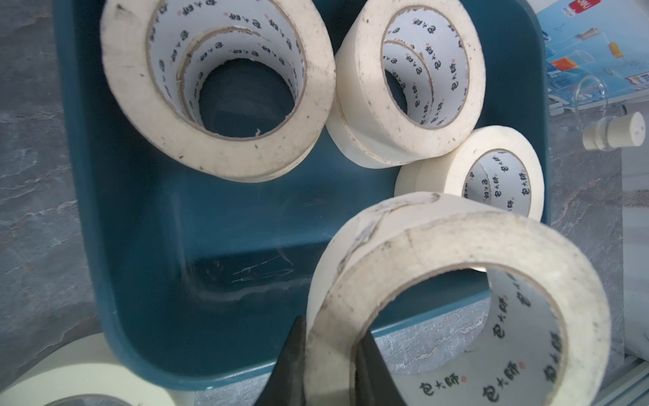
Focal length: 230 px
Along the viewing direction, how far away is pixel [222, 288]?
19.1 centimeters

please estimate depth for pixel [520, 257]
7.6 centimeters

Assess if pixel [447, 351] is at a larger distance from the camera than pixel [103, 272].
Yes

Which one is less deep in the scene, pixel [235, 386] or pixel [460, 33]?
Pixel [460, 33]

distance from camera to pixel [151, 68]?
11.4 centimeters

